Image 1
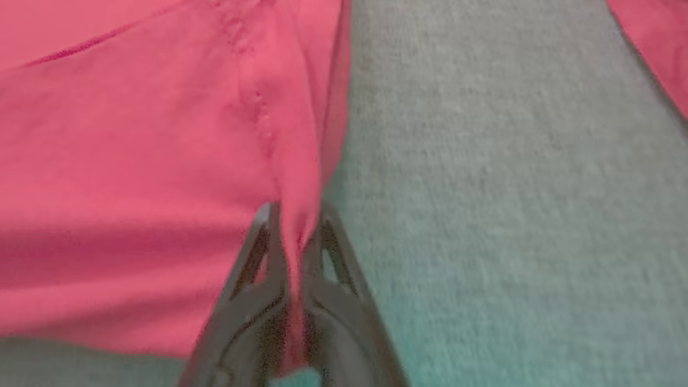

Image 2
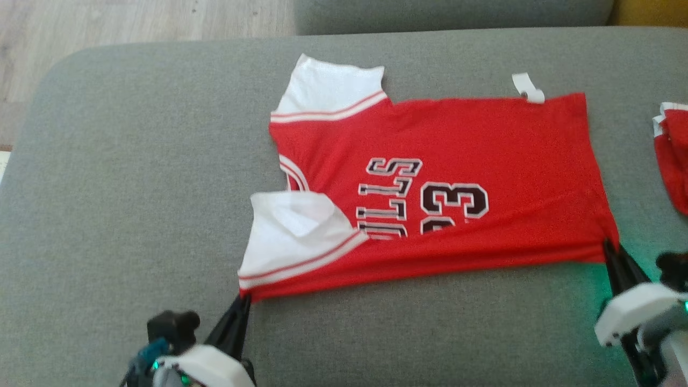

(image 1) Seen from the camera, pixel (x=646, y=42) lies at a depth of 7 in.
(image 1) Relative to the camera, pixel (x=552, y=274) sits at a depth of 5 in.
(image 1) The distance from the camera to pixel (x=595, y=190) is 6 in.
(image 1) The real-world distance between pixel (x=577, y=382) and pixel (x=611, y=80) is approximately 4 in.
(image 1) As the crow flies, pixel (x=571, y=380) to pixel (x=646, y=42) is 4 in.
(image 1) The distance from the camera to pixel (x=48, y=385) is 4 in.
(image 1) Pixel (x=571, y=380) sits 5 in from the camera.
